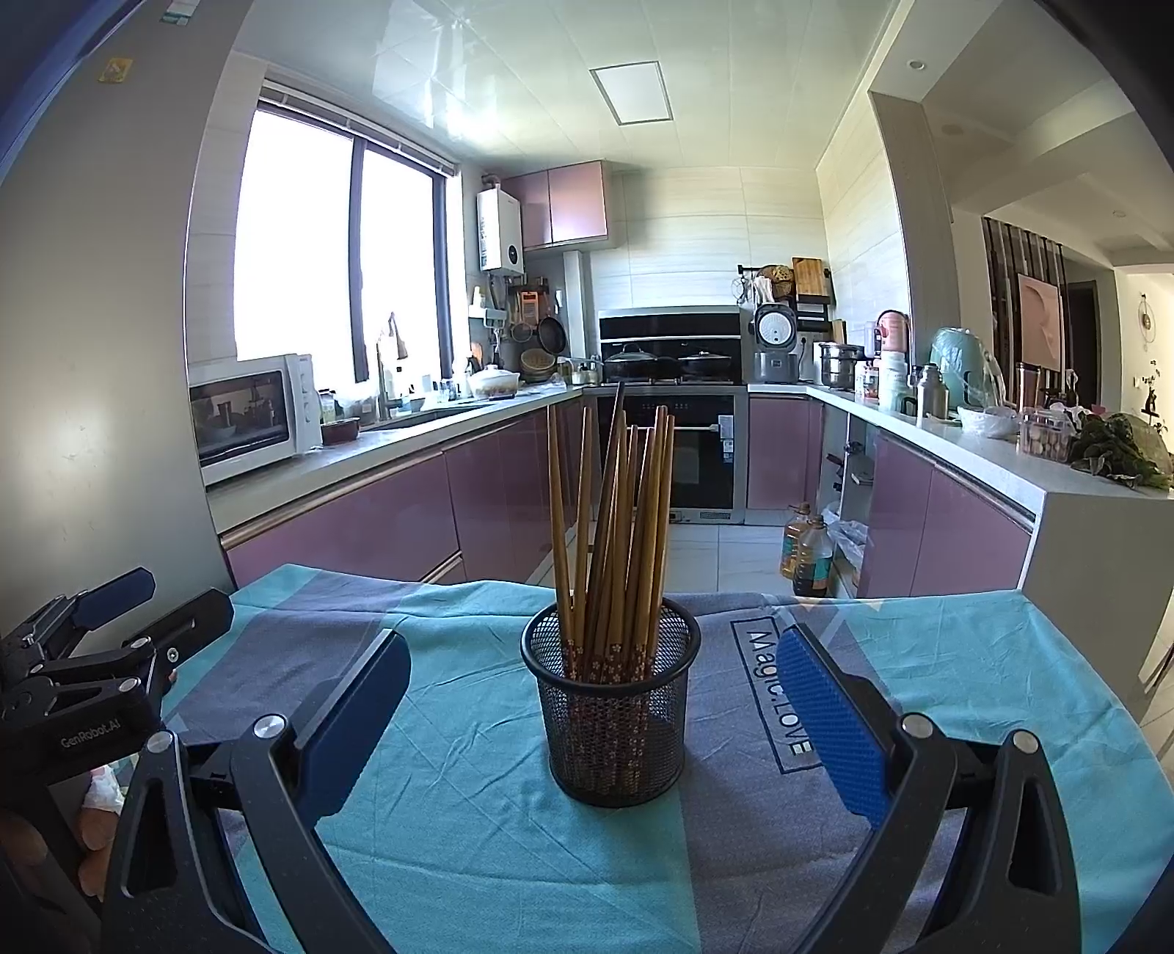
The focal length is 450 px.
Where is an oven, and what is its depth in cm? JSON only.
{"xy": [706, 412], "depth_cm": 234.1}
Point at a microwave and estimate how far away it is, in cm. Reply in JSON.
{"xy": [254, 412], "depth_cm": 77.8}
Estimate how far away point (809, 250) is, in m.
2.329
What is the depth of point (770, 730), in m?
0.251
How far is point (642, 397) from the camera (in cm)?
241.9
